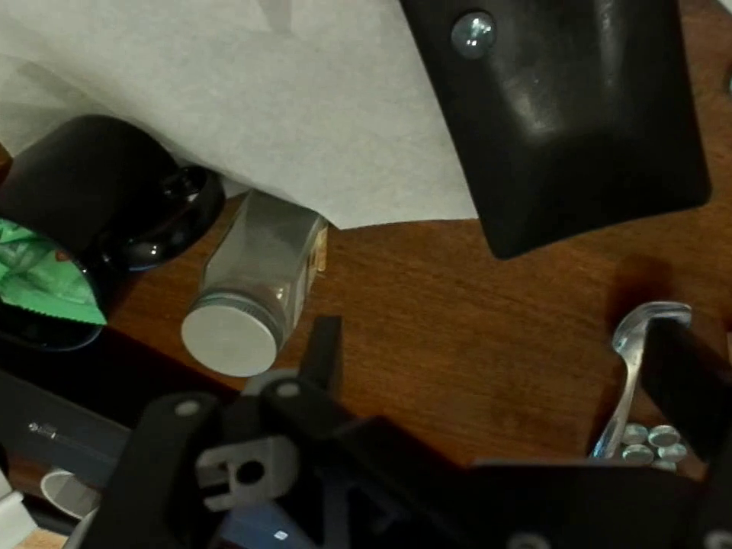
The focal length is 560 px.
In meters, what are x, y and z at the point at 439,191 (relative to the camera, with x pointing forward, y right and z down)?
(0.299, 0.039, -0.045)

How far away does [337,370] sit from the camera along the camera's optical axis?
14.1cm

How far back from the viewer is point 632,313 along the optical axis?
0.308 metres

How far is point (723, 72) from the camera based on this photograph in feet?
0.795

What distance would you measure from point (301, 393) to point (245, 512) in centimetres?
33.8

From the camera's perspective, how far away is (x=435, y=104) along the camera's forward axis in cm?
26.8

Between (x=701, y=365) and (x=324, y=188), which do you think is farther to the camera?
(x=324, y=188)

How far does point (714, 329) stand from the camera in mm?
328

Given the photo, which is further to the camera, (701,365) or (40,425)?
(40,425)

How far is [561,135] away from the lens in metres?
0.249

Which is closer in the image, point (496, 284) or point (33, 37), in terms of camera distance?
point (33, 37)

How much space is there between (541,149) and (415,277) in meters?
0.114

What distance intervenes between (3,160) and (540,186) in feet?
0.992

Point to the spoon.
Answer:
(630, 377)

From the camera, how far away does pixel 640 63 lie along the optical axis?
0.748 ft

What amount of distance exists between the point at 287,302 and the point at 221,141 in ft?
0.294

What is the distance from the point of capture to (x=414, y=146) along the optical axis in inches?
11.21

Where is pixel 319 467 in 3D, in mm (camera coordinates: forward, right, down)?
(97, -8, 33)
